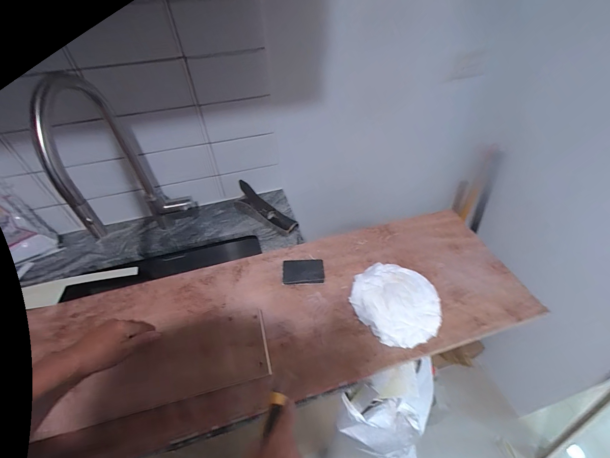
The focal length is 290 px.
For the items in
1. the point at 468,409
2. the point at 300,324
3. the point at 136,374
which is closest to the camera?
the point at 136,374

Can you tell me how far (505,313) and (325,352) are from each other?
379 mm

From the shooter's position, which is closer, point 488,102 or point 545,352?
point 488,102

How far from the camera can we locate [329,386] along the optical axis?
515 millimetres

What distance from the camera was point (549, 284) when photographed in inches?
44.36

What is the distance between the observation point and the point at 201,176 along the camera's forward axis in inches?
31.64

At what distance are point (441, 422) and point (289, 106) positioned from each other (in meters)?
1.329

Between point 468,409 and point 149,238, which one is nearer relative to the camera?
point 149,238

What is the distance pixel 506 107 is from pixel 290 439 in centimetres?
109.8

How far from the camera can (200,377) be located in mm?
499

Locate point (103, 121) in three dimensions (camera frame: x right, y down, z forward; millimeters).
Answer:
(-419, -223, 609)

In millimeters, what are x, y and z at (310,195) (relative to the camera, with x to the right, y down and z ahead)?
(18, -110, 955)

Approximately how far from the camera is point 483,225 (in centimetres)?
117.4

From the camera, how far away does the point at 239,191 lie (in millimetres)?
868

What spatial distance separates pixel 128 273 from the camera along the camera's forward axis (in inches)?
28.53

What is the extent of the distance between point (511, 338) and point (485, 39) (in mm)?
1134

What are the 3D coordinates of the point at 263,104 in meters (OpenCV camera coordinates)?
(-0.104, -0.312, 0.733)

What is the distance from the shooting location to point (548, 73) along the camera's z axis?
34.16 inches

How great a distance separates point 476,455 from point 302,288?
1.116 m

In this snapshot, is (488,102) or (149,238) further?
(488,102)

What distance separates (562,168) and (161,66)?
4.122 feet

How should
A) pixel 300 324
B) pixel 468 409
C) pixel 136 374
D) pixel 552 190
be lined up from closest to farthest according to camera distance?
pixel 136 374 → pixel 300 324 → pixel 552 190 → pixel 468 409

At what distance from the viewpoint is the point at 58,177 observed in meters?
0.415
